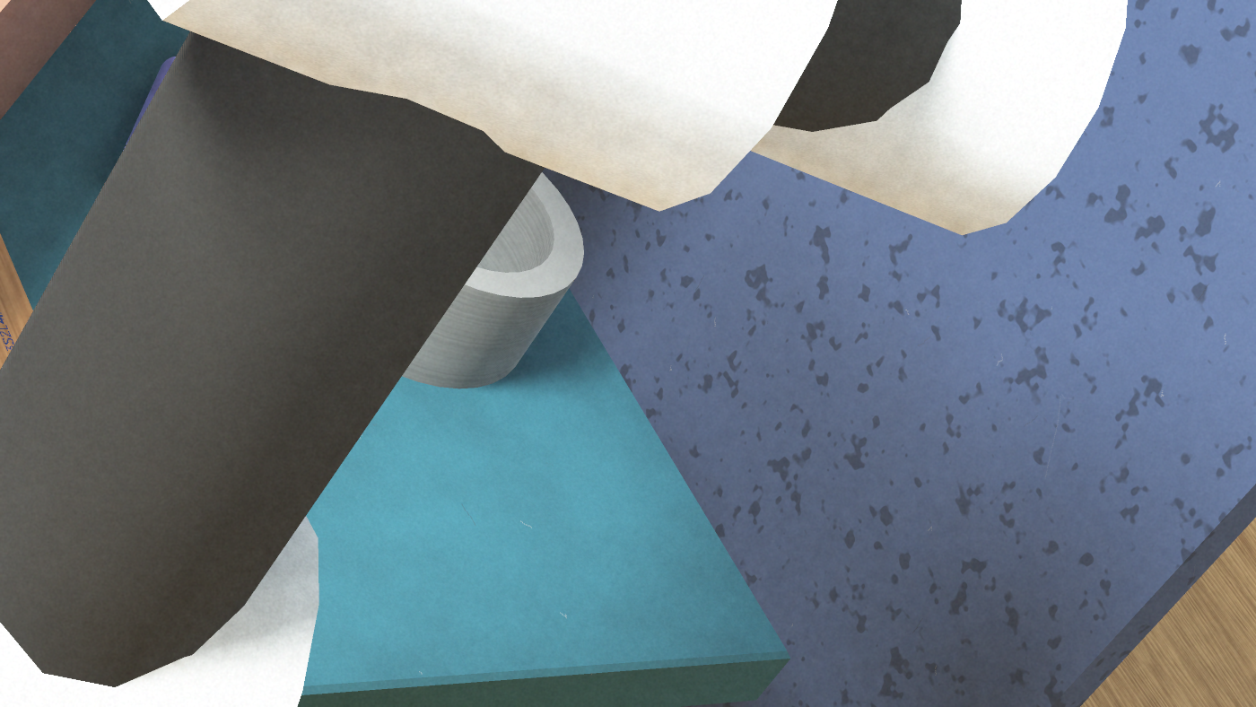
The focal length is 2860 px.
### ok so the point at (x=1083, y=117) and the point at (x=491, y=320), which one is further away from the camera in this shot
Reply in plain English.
The point at (x=491, y=320) is the more distant one.

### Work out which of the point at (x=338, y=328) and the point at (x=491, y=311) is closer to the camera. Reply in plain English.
That would be the point at (x=338, y=328).

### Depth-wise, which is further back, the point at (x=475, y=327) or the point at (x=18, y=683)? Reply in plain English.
Farther: the point at (x=475, y=327)

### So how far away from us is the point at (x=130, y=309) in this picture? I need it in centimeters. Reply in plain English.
I'd say 59.8 centimeters.

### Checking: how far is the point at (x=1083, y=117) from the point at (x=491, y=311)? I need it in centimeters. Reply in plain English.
Just about 31.8 centimeters.

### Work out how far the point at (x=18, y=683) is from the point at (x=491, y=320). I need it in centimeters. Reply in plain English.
roughly 39.4 centimeters

